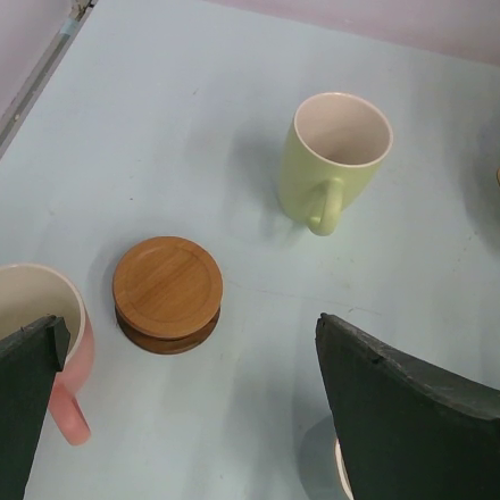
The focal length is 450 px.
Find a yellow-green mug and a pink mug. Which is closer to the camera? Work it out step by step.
Yellow-green mug: pixel (339, 142), depth ≈ 39.8 cm
Pink mug: pixel (8, 298), depth ≈ 29.7 cm
Compare the depths: 29.7 < 39.8
Closer: pink mug
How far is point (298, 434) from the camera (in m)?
0.345
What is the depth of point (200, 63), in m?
0.531
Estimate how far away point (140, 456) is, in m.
0.332
